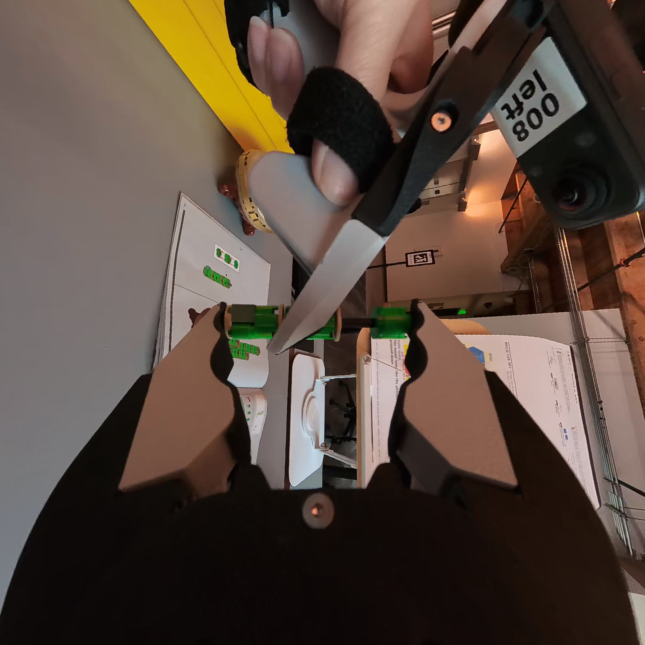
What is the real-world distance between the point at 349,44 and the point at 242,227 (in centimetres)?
31.8

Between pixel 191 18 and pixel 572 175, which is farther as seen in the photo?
pixel 191 18

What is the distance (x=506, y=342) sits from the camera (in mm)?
452

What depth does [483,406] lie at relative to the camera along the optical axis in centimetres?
7.5

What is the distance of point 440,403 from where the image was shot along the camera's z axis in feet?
0.249

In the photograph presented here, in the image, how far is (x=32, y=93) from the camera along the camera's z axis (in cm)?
17.5

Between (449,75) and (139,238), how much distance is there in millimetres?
251

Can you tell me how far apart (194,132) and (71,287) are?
0.224 meters

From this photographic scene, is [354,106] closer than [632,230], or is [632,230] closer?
[354,106]

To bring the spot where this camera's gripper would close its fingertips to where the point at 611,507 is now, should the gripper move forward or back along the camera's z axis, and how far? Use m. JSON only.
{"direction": "forward", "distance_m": 2.956}

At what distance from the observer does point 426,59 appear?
11.2 centimetres

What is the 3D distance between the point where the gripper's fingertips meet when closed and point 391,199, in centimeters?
7.3

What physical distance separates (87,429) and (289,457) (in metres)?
0.322

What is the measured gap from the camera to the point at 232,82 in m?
0.298

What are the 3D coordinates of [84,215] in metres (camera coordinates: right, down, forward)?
(-0.173, -0.078, 0.198)

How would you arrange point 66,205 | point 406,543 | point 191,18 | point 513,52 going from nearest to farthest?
point 406,543 → point 513,52 → point 66,205 → point 191,18

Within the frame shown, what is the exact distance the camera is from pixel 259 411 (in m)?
0.367

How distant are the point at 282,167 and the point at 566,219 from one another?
0.143m

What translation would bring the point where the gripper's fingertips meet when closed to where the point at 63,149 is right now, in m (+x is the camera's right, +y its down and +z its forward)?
(-0.178, -0.107, 0.035)

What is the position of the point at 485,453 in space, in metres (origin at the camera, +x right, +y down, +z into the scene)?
(0.038, 0.031, 0.064)

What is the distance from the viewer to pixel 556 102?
11.3 cm

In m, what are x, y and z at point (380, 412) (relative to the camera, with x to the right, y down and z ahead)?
(0.091, 0.140, 0.423)

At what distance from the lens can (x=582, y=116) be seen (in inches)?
4.28

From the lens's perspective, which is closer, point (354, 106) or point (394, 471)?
point (394, 471)

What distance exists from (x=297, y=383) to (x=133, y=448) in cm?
44.3

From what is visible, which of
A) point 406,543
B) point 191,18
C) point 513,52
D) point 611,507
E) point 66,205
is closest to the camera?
point 406,543

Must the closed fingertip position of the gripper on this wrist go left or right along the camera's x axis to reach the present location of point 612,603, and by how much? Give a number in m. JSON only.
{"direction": "right", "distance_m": 0.047}
